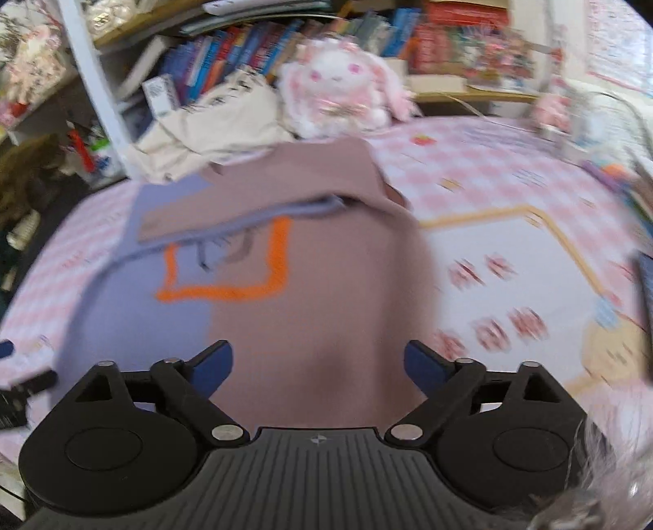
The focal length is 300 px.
Operator: What's the z-distance of point <401, 202> from the camera?
(a) 18.8 in
(b) 13.1 in
Robot: b
Operator: When you look at this picture and think about how far things are from the camera, which would you say is nearer, point <534, 462> or point <447, 85>?
(a) point <534, 462>
(b) point <447, 85>
Robot: a
Operator: depth of point <393, 395>
(a) 15.2 in
(b) 7.2 in
Robot: b
Operator: Checking: how far is point <226, 118> from my camera right now?
(a) 19.6 in
(b) 9.9 in
(c) 38.9 in
Robot: a
